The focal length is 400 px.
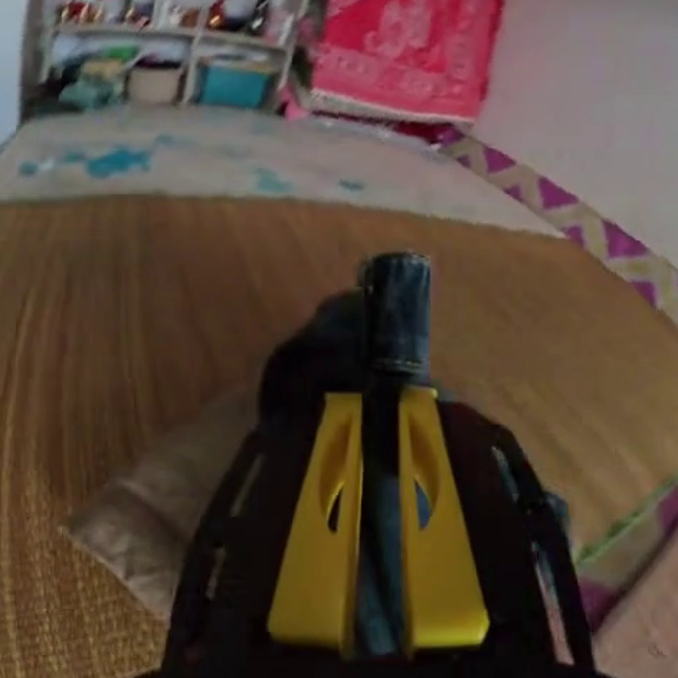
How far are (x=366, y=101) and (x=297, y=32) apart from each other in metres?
0.53

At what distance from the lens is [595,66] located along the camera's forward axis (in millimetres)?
1359

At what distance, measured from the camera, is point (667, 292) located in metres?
1.26

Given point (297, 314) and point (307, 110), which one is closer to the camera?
point (297, 314)

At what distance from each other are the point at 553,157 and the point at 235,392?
185.9 centimetres

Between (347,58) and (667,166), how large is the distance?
4.799 ft

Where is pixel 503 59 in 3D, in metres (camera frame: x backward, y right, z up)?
(-1.746, 0.796, 1.476)

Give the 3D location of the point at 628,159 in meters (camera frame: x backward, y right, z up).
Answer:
(-1.335, 1.160, 0.785)

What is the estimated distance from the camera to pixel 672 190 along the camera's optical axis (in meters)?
1.20

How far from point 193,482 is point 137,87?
6.930ft

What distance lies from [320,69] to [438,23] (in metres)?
0.65

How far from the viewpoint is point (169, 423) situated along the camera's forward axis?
40.4 centimetres

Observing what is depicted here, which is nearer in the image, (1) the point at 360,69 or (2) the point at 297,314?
(2) the point at 297,314

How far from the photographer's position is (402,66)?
1755 millimetres

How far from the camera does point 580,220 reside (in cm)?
155.8

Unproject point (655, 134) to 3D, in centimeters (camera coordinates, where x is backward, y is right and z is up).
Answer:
(-121.3, 122.4, 86.9)

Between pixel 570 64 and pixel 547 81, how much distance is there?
0.14 m

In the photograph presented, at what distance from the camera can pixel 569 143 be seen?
154.6 cm

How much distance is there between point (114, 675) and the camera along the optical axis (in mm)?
211

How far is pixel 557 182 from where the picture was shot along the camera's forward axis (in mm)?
1629
